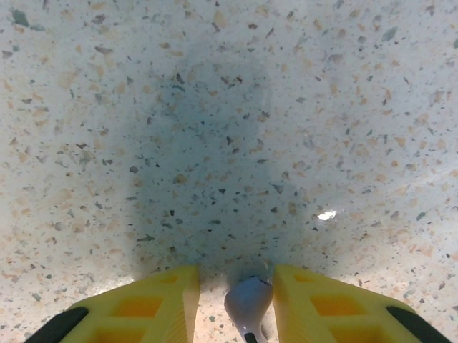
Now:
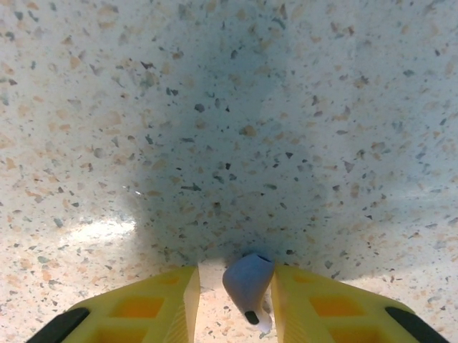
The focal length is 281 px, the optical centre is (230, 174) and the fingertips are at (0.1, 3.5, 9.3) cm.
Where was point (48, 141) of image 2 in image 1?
[13, 226]
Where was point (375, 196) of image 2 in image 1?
[312, 209]
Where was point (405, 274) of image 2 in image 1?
[371, 275]
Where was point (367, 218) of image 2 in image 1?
[313, 230]
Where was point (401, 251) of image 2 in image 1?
[357, 254]
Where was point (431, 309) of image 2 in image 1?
[411, 304]
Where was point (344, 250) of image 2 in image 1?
[303, 265]
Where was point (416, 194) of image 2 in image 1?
[349, 198]
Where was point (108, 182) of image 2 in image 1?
[72, 250]
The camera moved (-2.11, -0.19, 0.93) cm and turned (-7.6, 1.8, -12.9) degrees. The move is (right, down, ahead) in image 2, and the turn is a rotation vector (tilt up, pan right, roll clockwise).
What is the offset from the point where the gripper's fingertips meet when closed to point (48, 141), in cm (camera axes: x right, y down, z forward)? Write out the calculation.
Match in image 1: (13, 226)
Lens distortion: small
Without the rotation = (13, 226) rotated by (7.6, -1.8, 12.9) degrees = (-3, 138)
Shift in x = -3 − 48 = -51 px
Pixels from centre = -3 − 230 = -233 px
Depth = (focal length × move right − pixels from centre × move ahead) ÷ shift = (281 × (-2.11) − (-233) × 0.93) ÷ (-51) = (-592.91 − (-216.69)) ÷ (-51) = -376.22 ÷ (-51) = 7.4 cm
Right of the camera = (x − centre x) × depth ÷ focal length = (48 − 230) × 7.4 ÷ 281 = -4.8 cm
Down from the camera = (y − centre y) × depth ÷ focal length = (141 − 174) × 7.4 ÷ 281 = -0.9 cm
From the fingertips = (right, down, depth) − fingertips = (-4.8, -0.9, 7.4) − (0.1, 3.5, 9.3) = (-4.9, -4.4, -1.9) cm
Would closing now pinch that exact spot? no
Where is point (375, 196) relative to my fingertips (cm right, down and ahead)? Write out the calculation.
Match in image 1: (312, 209)
Lens distortion: small
Without the rotation = (312, 209) rotated by (7.6, -1.8, 12.9) degrees = (296, 188)
Shift in x = 296 − 375 = -79 px
Pixels from centre = 296 − 230 = 66 px
Depth = (focal length × move right − pixels from centre × move ahead) ÷ shift = (281 × (-2.11) − 66 × 0.93) ÷ (-79) = (-592.91 − 61.38) ÷ (-79) = -654.29 ÷ (-79) = 8.3 cm
Right of the camera = (x − centre x) × depth ÷ focal length = (375 − 230) × 8.3 ÷ 281 = 4.3 cm
Down from the camera = (y − centre y) × depth ÷ focal length = (196 − 174) × 8.3 ÷ 281 = 0.6 cm
From the fingertips = (right, down, depth) − fingertips = (4.3, 0.6, 8.3) − (0.1, 3.5, 9.3) = (4.2, -2.9, -1.0) cm
Would closing now pinch that exact spot? no
